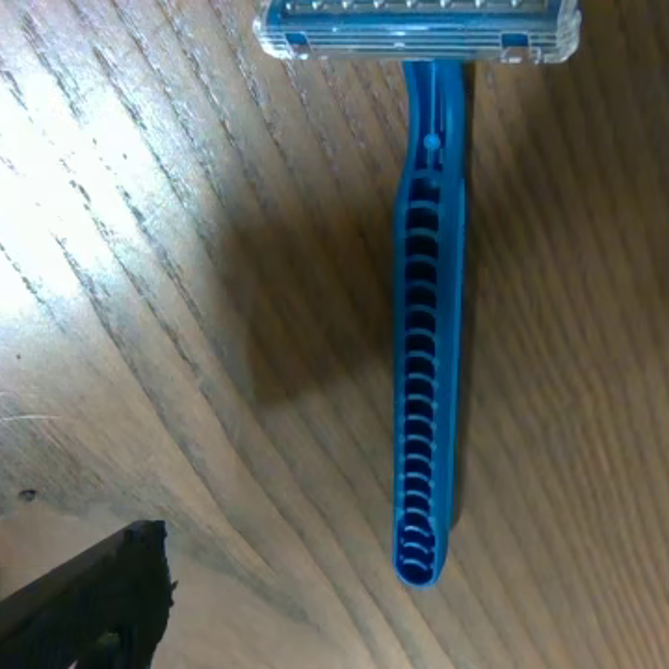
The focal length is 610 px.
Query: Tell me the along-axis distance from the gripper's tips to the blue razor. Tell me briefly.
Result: 1.9 cm along the approach axis.
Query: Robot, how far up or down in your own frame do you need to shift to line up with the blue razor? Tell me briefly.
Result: Target offset 7.3 cm up.
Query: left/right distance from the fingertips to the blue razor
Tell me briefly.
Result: Should be 0.4 cm right.
